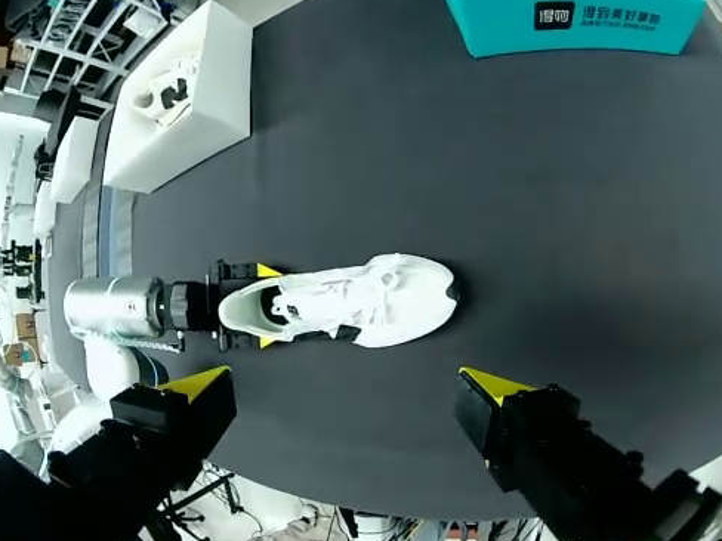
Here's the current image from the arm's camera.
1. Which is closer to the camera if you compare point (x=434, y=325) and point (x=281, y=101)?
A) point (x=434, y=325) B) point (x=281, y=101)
A)
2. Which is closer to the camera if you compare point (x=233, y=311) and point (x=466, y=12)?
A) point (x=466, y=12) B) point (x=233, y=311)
A)
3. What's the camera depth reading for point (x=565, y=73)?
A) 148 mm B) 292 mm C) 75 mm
B)
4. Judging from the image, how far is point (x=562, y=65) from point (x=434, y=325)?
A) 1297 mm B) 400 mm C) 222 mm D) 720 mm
B)
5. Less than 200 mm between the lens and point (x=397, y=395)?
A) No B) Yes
A)
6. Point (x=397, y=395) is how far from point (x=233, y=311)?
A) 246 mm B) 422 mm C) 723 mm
A)
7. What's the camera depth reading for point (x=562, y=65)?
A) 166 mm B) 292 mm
B)
